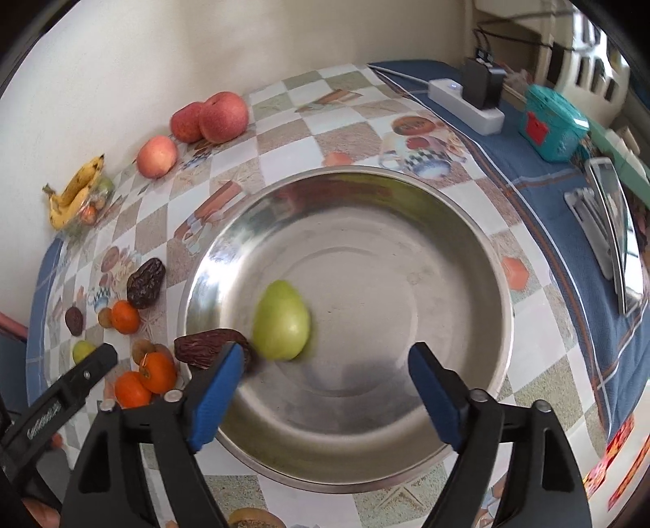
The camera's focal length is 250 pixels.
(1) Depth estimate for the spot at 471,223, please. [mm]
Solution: 153 mm
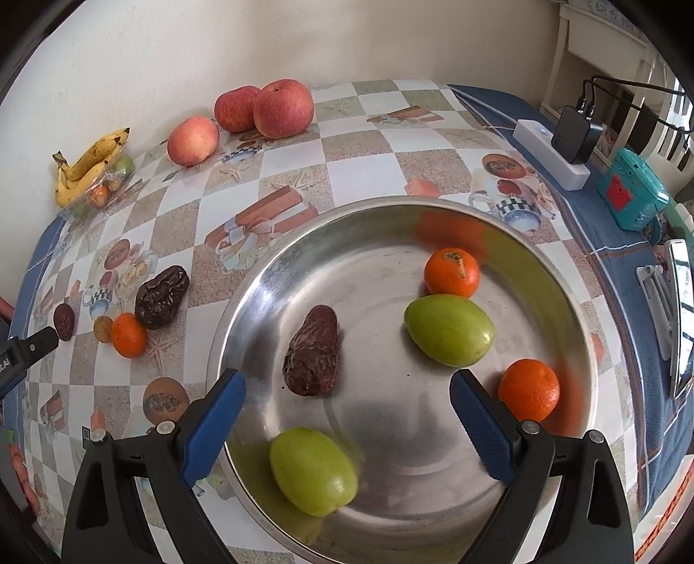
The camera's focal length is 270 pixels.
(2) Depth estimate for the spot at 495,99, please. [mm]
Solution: 319 mm
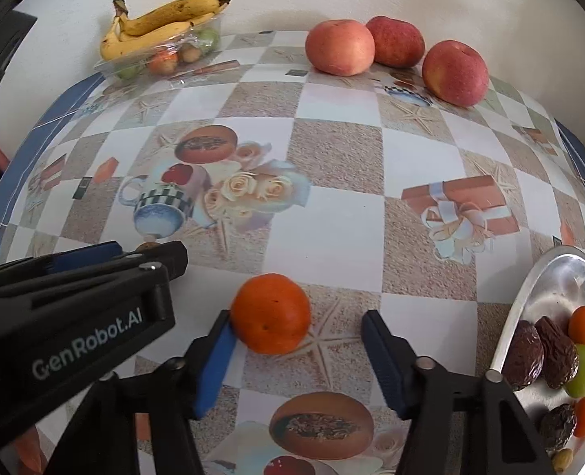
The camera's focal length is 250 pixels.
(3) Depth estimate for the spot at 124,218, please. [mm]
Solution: 156 mm
